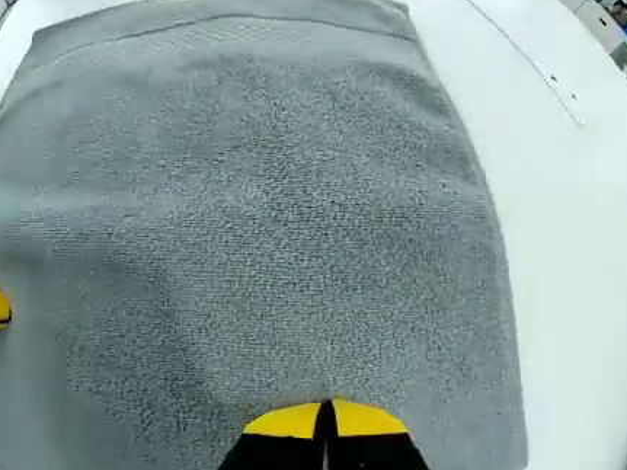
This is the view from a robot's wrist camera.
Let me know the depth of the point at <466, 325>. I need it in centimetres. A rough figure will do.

13

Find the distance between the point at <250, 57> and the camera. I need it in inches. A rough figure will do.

6

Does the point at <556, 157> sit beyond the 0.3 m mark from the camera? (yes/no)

no

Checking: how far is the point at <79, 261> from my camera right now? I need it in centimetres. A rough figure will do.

11

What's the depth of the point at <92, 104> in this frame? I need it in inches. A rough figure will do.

5

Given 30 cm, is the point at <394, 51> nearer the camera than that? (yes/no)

yes

